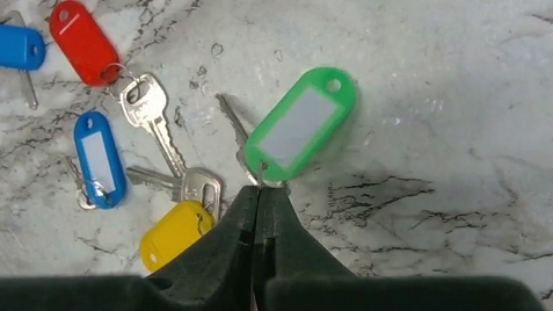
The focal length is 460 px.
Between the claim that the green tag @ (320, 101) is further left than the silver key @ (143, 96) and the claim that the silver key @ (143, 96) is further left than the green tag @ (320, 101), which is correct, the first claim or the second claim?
the second claim
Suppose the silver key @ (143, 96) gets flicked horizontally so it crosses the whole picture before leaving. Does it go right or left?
right
